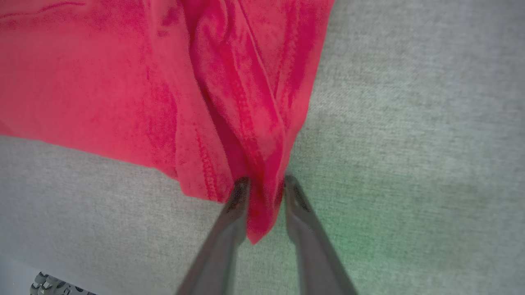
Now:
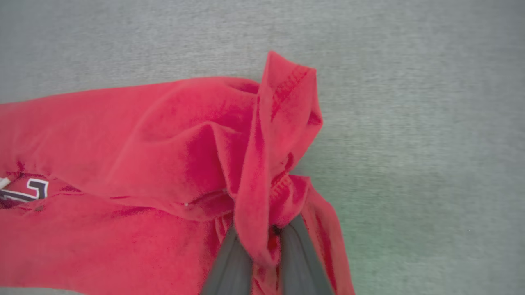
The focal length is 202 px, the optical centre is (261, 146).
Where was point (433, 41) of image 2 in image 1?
out of view
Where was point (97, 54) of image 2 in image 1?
out of view
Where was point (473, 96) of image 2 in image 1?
out of view
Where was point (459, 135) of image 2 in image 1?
out of view
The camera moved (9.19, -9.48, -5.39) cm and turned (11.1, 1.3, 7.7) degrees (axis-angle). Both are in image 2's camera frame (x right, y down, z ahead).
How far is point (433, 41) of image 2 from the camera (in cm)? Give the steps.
Match in image 1: out of view, so can't triangulate
Estimated depth ~ 14.4 cm
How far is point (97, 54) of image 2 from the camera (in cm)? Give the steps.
Match in image 1: out of view, so can't triangulate
Estimated depth ~ 18.2 cm
